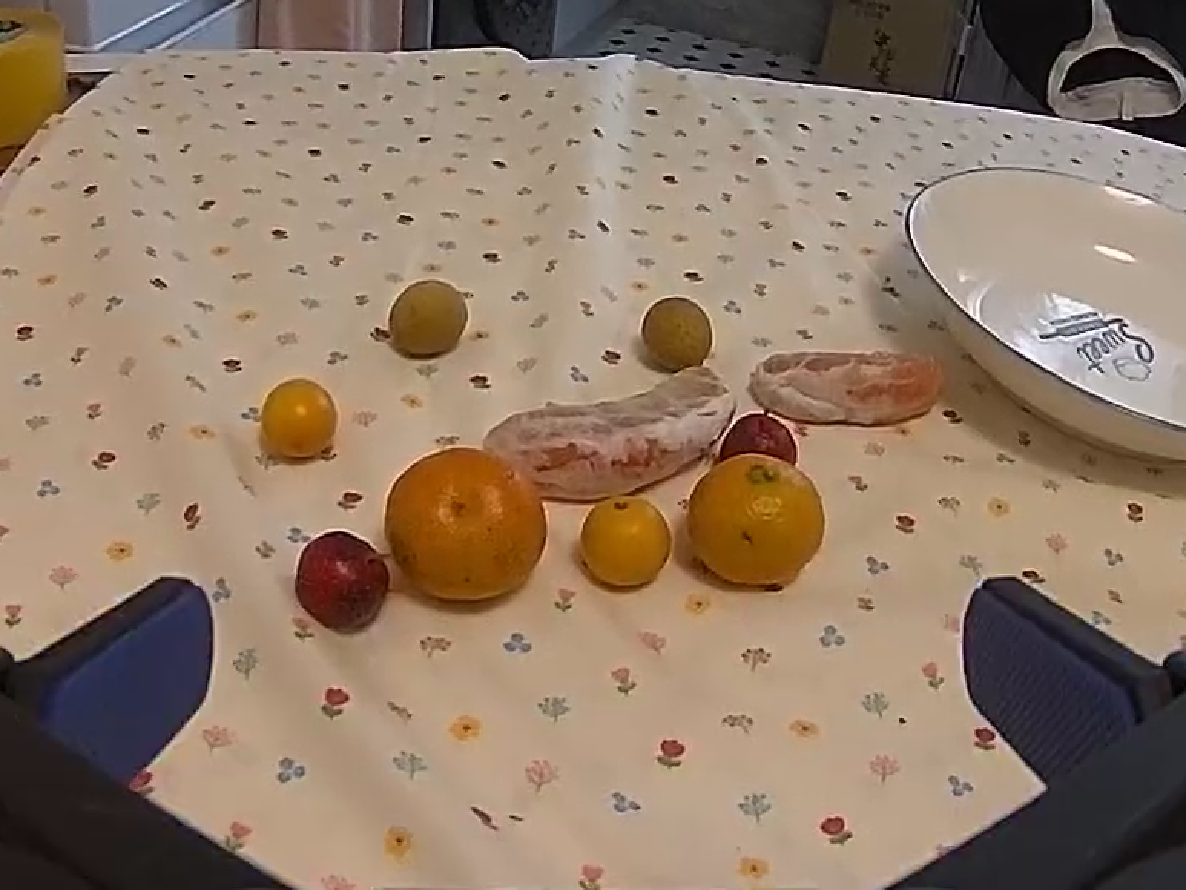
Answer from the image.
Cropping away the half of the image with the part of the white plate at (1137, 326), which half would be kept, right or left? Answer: left
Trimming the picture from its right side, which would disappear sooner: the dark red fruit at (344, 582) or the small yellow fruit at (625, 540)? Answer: the small yellow fruit
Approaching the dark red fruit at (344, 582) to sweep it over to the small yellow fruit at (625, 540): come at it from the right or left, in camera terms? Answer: left
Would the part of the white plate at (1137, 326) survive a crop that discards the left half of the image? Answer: yes
